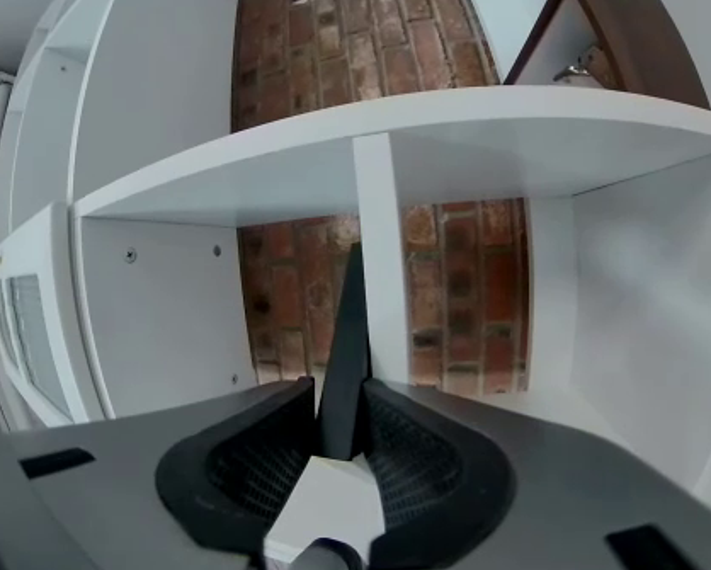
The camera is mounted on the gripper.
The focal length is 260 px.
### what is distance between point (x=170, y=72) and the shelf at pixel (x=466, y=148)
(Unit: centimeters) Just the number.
36.5

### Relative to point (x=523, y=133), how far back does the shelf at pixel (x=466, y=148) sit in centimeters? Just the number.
2.0

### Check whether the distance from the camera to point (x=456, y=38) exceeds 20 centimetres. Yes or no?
yes

